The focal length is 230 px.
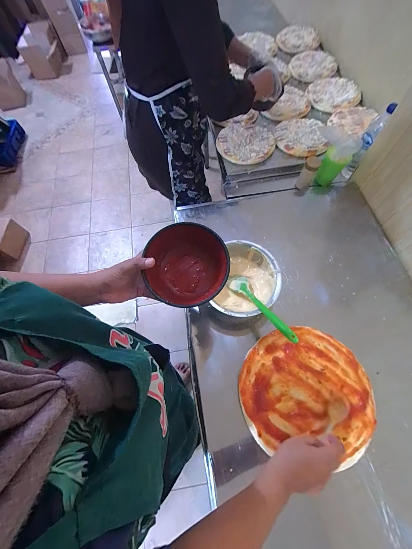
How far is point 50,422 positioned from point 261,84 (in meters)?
0.915

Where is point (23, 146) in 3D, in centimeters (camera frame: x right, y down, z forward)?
(-159.7, -111.9, 202.4)

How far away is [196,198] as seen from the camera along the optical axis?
982 mm

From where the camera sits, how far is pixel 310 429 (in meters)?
0.482

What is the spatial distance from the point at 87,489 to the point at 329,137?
0.827 metres

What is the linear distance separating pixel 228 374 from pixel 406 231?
60.7 centimetres

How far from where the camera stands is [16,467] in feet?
0.402

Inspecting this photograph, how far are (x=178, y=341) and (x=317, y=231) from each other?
37.56 inches

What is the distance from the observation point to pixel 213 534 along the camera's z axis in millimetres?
318

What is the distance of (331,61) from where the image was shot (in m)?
1.031

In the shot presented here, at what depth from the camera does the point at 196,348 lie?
57.0cm

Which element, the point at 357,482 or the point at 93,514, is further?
the point at 357,482

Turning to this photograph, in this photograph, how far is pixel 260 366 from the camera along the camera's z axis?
53.3cm

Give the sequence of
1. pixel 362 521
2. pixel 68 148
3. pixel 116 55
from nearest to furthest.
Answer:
pixel 362 521 → pixel 116 55 → pixel 68 148

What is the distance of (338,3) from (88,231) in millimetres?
1859

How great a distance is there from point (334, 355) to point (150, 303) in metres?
1.125

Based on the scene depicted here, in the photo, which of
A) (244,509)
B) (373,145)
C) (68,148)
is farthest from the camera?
(68,148)

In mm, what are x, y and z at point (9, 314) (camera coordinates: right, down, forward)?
(-172, 35, 202)

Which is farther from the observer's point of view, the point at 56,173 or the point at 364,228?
the point at 56,173

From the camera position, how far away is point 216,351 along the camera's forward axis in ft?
1.947

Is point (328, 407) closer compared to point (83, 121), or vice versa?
point (328, 407)

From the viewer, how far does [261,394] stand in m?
0.513

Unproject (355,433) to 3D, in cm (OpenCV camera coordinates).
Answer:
(30.6, 32.6, 47.5)
